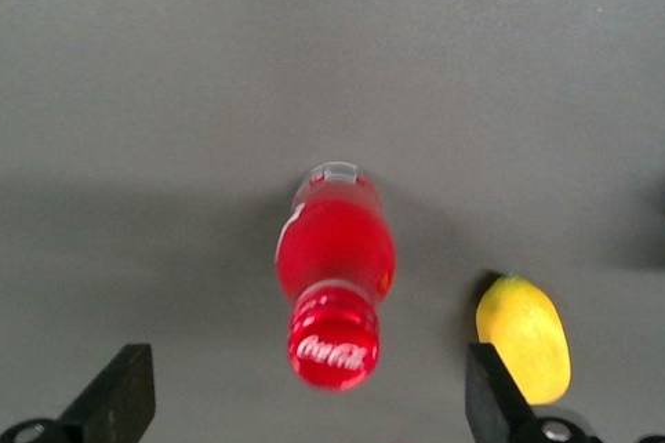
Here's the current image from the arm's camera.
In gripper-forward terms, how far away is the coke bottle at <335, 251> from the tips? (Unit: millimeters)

47 millimeters.

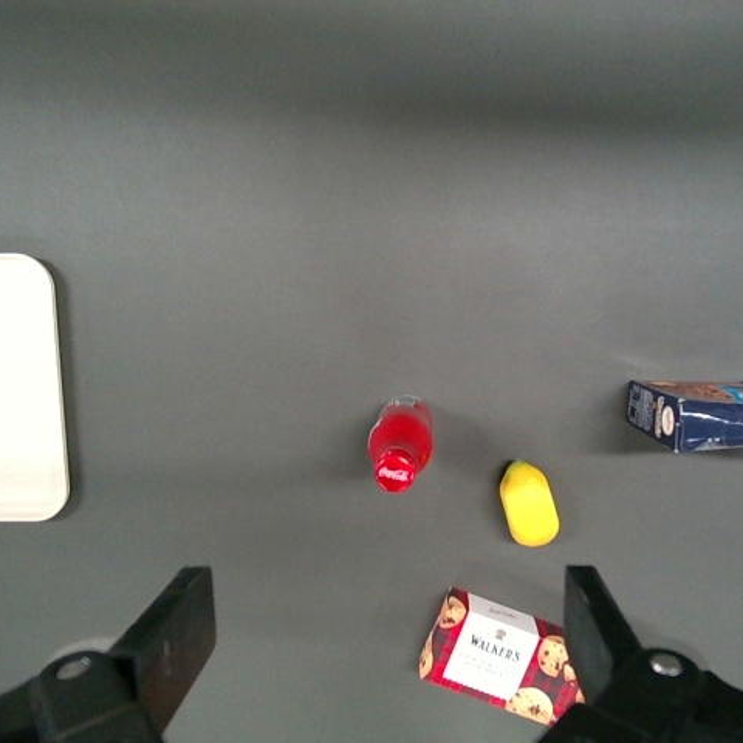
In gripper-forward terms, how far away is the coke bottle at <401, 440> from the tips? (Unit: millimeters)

288 millimeters.

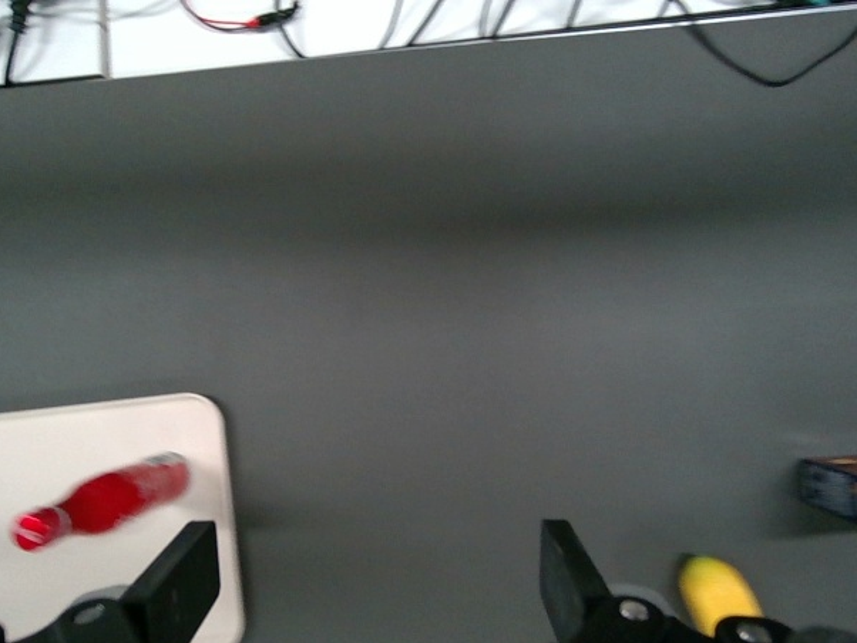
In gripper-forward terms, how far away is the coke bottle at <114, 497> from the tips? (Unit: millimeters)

275 millimeters.

